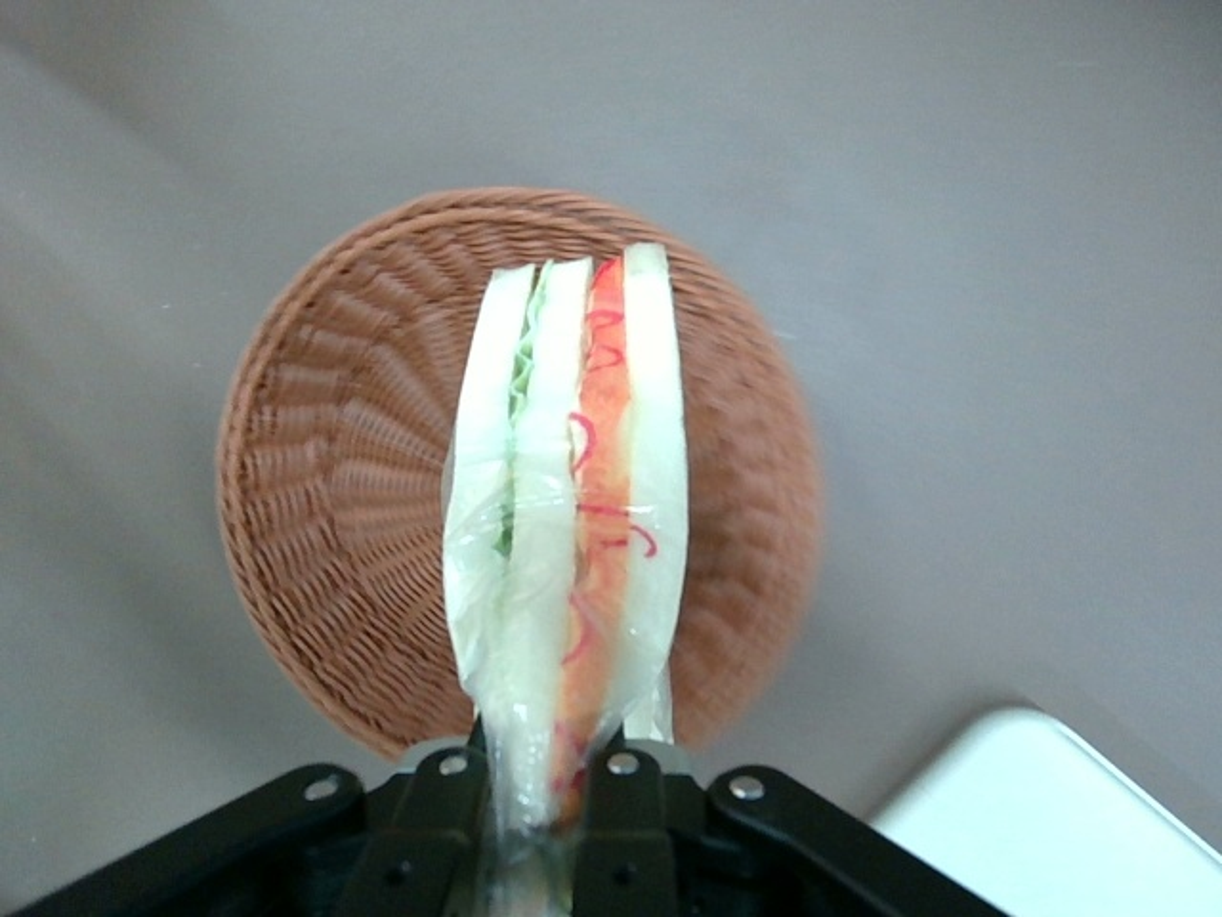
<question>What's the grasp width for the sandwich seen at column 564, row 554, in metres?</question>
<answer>approximately 0.047 metres</answer>
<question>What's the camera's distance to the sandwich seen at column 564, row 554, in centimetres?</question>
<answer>approximately 13.8 centimetres</answer>
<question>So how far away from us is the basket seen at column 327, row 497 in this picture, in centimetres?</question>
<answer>approximately 40.5 centimetres</answer>
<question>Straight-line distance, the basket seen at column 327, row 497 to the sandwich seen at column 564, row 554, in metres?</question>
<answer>approximately 0.305 metres</answer>
